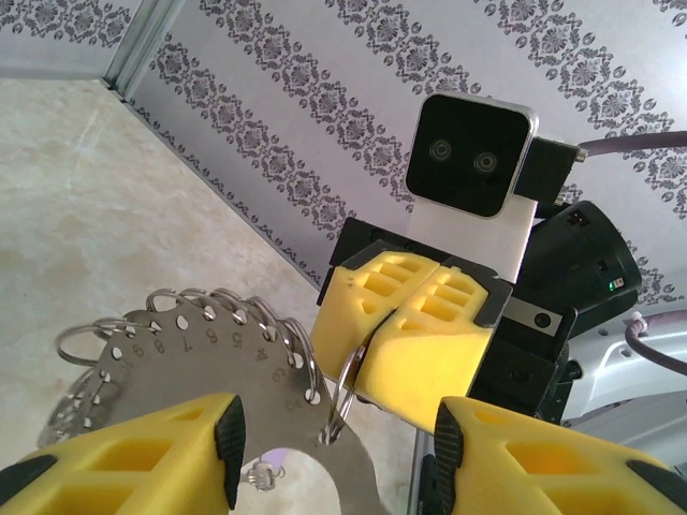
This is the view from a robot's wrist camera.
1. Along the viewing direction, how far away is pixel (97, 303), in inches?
15.5 inches
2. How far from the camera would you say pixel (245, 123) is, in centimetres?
70.5 centimetres
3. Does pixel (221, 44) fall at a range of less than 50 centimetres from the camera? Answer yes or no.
no
